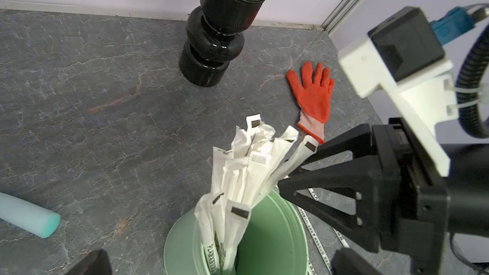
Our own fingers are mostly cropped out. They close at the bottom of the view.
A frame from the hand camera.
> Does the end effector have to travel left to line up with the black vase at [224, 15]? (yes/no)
no
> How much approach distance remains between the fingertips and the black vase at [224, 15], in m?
Looks like 0.294 meters.
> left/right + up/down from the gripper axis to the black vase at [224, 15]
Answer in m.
Move 0.011 meters right and 0.076 meters up.
